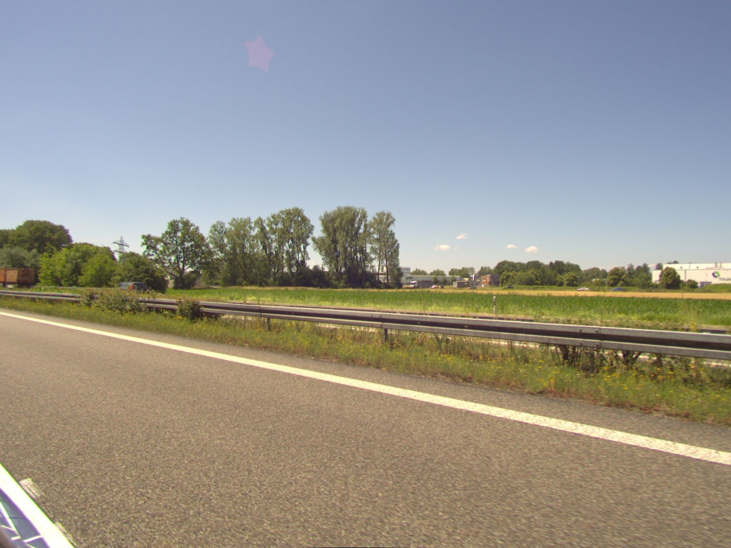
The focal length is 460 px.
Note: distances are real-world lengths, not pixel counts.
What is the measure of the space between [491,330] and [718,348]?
2998 mm

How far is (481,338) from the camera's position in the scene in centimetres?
796

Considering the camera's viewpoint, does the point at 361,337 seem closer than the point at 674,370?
No

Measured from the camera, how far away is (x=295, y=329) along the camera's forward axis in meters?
11.4

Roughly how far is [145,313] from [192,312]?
3.57 m

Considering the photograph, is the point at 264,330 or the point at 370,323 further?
the point at 264,330

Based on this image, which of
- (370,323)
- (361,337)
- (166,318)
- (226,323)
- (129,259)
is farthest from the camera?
(129,259)

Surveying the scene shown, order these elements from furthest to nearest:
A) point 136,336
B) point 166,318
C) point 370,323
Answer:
point 166,318 > point 136,336 > point 370,323

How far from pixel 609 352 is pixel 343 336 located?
5293mm

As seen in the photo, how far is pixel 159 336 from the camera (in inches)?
445

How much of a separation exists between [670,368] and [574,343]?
49.9 inches

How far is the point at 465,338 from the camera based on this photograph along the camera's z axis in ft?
26.7

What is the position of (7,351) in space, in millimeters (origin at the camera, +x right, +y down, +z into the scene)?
(-7293, 1522, 9150)

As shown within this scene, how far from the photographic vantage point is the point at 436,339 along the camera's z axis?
28.4ft

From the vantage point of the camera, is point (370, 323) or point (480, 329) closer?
point (480, 329)

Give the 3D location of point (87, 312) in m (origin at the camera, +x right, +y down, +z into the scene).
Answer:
(-10.46, 1.39, 16.98)

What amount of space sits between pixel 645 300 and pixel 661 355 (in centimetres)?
5804

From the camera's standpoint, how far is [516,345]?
25.4ft

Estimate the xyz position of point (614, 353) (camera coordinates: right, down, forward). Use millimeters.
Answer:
(3693, 1141, 6831)

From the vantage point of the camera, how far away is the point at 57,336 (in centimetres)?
1178

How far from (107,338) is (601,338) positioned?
35.9 ft

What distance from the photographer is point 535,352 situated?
28.7 feet

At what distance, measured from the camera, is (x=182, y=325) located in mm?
13431
